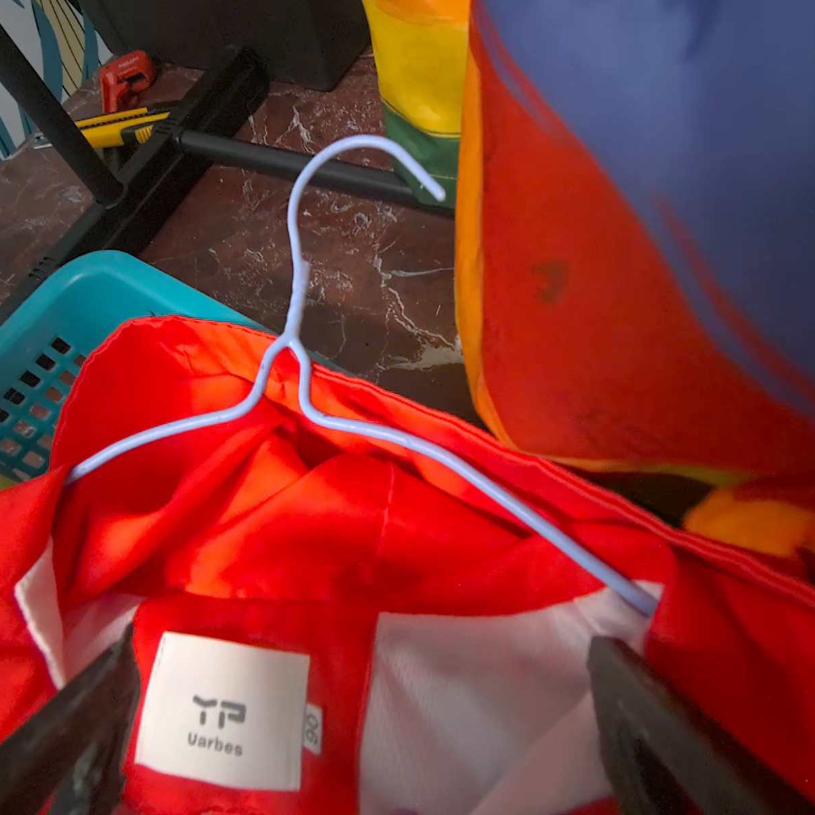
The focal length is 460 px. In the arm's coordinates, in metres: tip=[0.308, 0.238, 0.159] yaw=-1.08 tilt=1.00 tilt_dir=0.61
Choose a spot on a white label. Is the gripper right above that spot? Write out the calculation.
White label: at (221, 722)
Going straight down, the gripper lands at: (384, 666)
Error right in the image ≈ -0.043 m
Error up in the image ≈ -0.013 m
Image right, in the arm's axes = (cos(yaw), sin(yaw)) = (cos(-1.08), sin(-1.08)) = (0.471, -0.882)
Image up, in the arm's axes = (-sin(yaw), cos(yaw)) = (0.882, 0.471)
Move = error right × image right + error up × image up = -0.043 × (0.471, -0.882) + (-0.013) × (0.882, 0.471) = (-0.032, 0.032) m
Target = tip + move = (0.308, 0.238) + (-0.032, 0.032) = (0.276, 0.270) m
Distance to move = √((-0.032)² + 0.032²) = 0.045 m
Lined up (within 0.02 m)? 0.045 ≥ 0.02, so no
